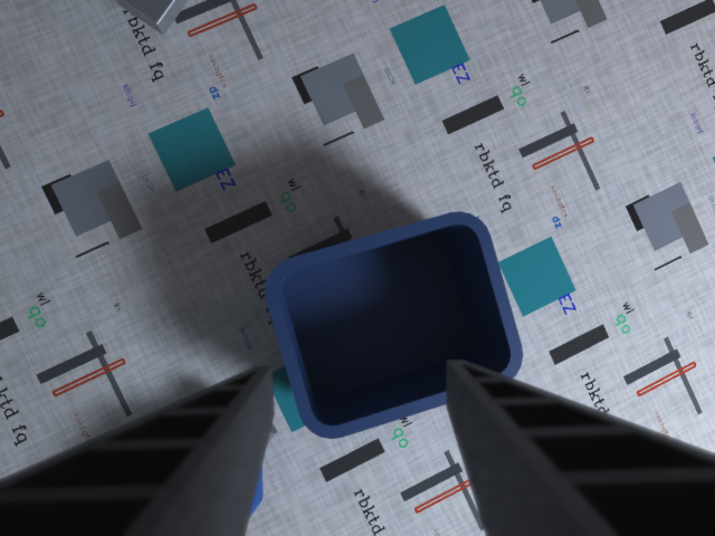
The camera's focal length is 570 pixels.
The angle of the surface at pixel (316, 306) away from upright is 90 deg.
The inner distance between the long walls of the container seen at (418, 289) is 93 millimeters.
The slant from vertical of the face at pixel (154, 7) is 90 deg.
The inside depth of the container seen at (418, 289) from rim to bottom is 81 millimeters.
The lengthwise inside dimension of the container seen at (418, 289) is 122 millimeters.
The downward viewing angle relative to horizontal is 84 deg.
